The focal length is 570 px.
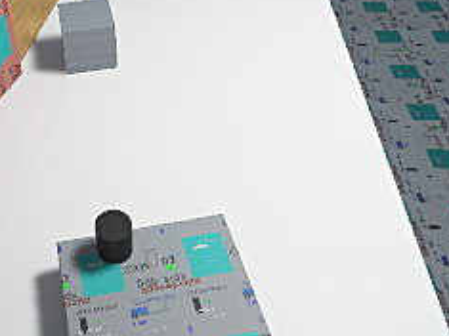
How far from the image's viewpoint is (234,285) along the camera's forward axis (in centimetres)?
29.0

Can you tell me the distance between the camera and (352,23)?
1.873m

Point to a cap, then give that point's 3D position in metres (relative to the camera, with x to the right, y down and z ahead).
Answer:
(113, 235), at (-0.054, 0.033, 0.275)

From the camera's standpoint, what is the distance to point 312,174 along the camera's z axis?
0.373 meters

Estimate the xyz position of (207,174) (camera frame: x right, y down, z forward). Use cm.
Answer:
(-1.3, 0.4, 36.4)

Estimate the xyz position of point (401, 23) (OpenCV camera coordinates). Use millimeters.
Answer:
(525, -449, 1888)

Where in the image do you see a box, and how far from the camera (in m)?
(161, 302), 0.279 m

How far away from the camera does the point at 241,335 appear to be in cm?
27.4

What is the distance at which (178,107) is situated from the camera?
401mm

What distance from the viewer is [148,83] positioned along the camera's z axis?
1.364ft

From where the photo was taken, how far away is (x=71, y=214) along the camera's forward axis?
33.4 cm

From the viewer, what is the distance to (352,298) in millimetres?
321
